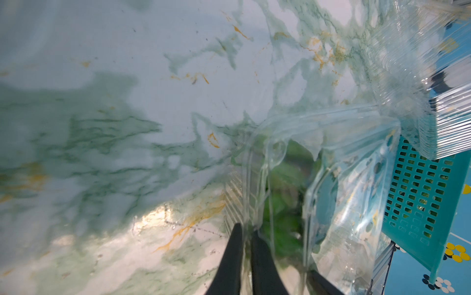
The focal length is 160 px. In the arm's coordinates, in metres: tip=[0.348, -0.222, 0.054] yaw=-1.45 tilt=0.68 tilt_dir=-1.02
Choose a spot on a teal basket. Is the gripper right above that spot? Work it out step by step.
Teal basket: pixel (425, 189)
Where the gripper would land: (211, 198)
Error right in the image ≈ 0.326 m
Error up in the image ≈ -0.060 m, ignoring height (the point only appears above the landing spot because of the viewpoint)
Image right, in the arm's axes = (cos(yaw), sin(yaw)) = (cos(-1.45), sin(-1.45)) = (0.121, -0.993)
Image up, in the arm's axes = (-sin(yaw), cos(yaw)) = (0.993, 0.121)
Move = error right × image right + error up × image up = 0.326 × (0.121, -0.993) + (-0.060) × (0.993, 0.121) = (-0.020, -0.331) m
Goal = tip + move = (0.348, -0.222) + (-0.020, -0.331) = (0.328, -0.553) m
Distance to move = √((-0.020)² + (-0.331)²) = 0.332 m
Lined up (within 0.02 m)? 0.332 ≥ 0.02, so no
